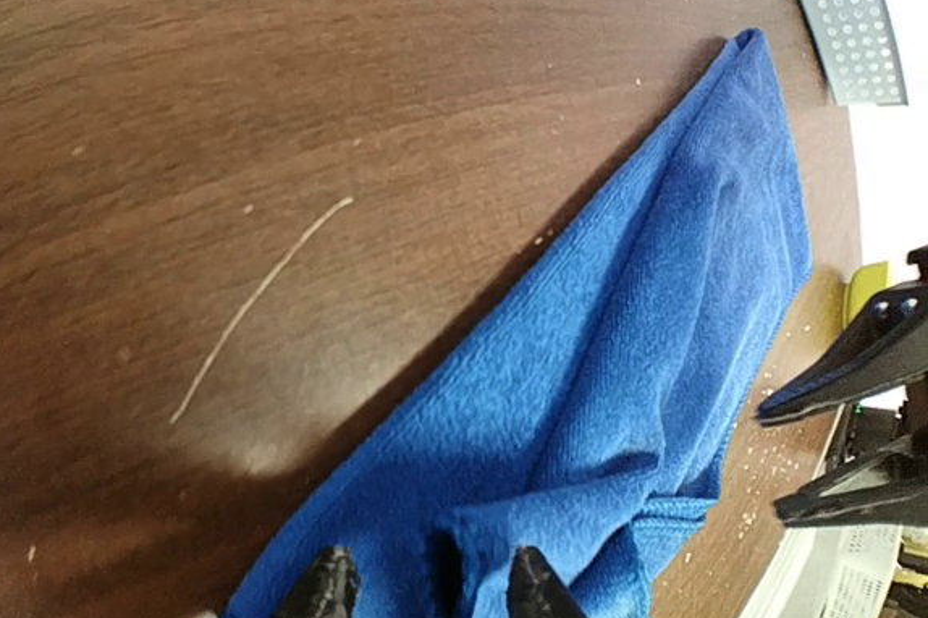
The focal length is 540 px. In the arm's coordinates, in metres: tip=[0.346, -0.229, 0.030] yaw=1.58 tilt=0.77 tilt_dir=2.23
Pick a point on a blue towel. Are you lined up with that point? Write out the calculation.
Blue towel: pixel (569, 432)
Going straight down, the gripper lands at: (378, 541)
Gap right in the picture ≈ 0.055 m
Gap up in the picture ≈ 0.016 m
Picture right, in the arm's axes = (cos(yaw), sin(yaw)) = (cos(1.58), sin(1.58)) = (-0.009, 1.000)
Picture up, in the arm's axes = (-sin(yaw), cos(yaw)) = (-1.000, -0.009)
Move = gap right × picture right + gap up × picture up = 0.055 × (-0.009, 1.000) + 0.016 × (-1.000, -0.009) = (-0.016, 0.055) m
Target = tip + move = (0.346, -0.229) + (-0.016, 0.055) = (0.330, -0.174) m
Length of the move = √((-0.016)² + 0.055²) = 0.057 m
Lined up (within 0.02 m)? 0.057 ≥ 0.02, so no
